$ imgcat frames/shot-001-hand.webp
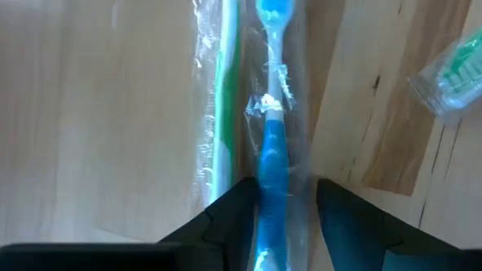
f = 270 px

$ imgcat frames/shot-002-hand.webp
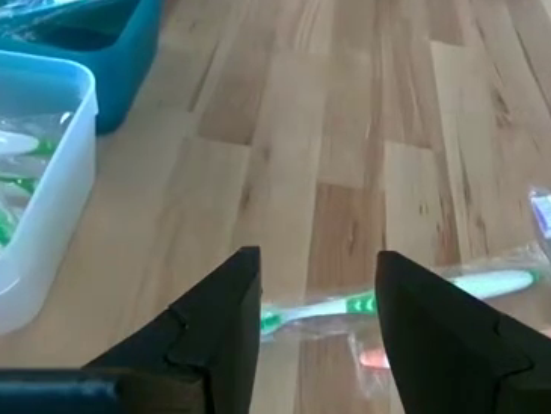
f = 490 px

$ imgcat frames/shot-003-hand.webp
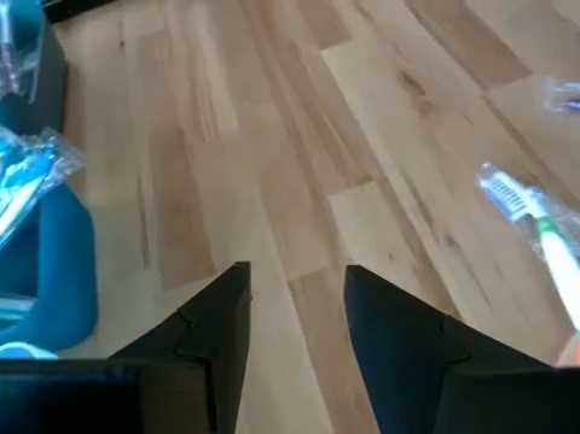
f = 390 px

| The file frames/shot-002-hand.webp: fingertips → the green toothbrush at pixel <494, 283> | 198 millimetres |
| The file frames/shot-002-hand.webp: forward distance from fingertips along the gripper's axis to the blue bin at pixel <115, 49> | 181 millimetres |
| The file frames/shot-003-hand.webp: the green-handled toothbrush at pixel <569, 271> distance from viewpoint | 201 millimetres |
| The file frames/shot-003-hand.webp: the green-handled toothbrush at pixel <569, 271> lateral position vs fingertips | 148 millimetres to the right |
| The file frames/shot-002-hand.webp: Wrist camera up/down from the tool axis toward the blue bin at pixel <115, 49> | Up |
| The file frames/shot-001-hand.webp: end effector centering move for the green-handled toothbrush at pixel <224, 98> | 24 millimetres to the left / 39 millimetres up |
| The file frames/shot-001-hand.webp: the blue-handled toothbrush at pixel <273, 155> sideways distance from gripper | 6 millimetres to the left |
